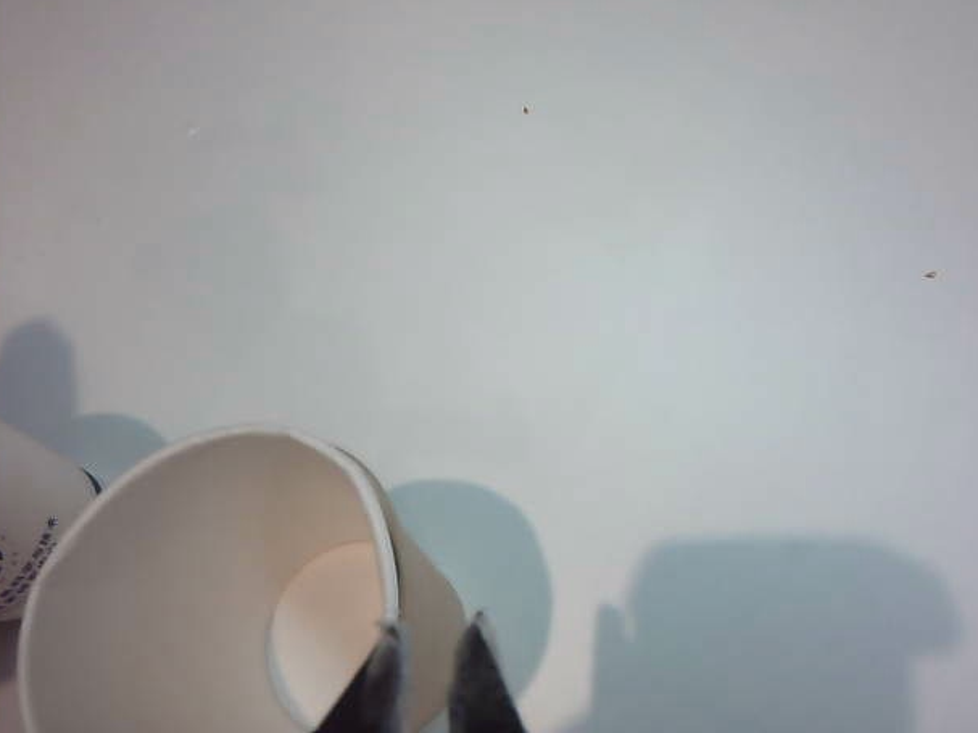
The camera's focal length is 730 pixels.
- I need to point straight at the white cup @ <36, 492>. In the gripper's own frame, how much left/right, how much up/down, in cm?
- To line the gripper up with the white cup @ <36, 492> in its own frame, it should move 13.0 cm to the left and 6.7 cm down.
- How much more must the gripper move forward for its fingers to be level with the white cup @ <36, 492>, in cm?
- The axial distance from the jaws to the white cup @ <36, 492> is 9.6 cm.
